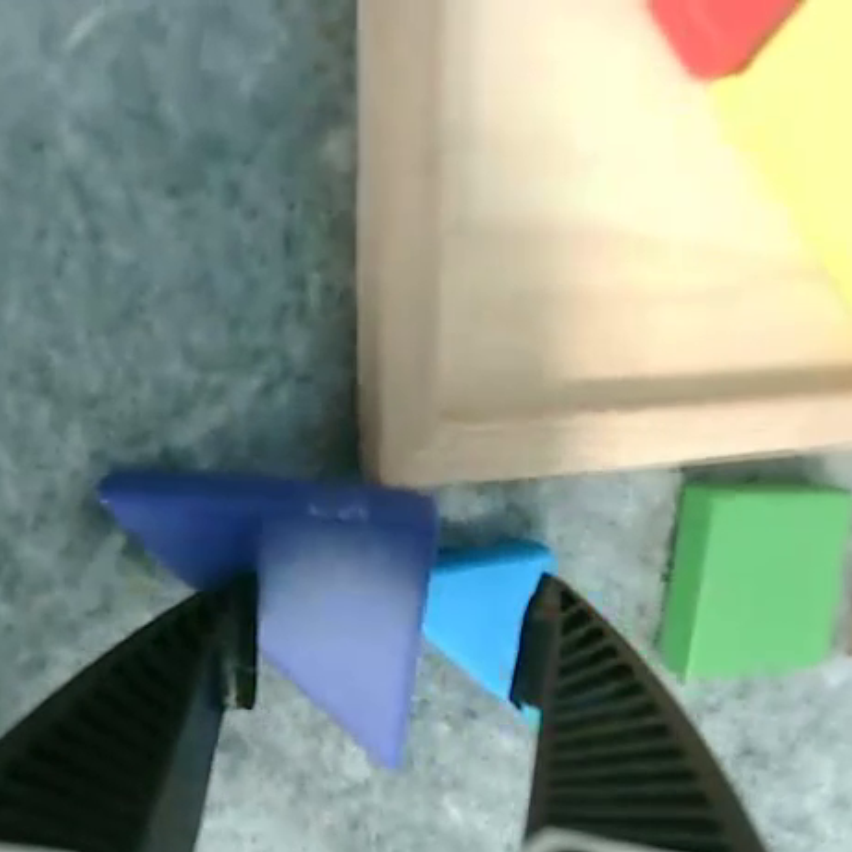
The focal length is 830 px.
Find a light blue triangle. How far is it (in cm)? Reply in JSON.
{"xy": [475, 601], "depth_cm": 13.5}
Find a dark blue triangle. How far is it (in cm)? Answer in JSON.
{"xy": [313, 555], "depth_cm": 11.8}
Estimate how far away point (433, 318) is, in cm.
12.3
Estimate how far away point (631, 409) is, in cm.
13.8
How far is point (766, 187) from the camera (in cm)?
14.6
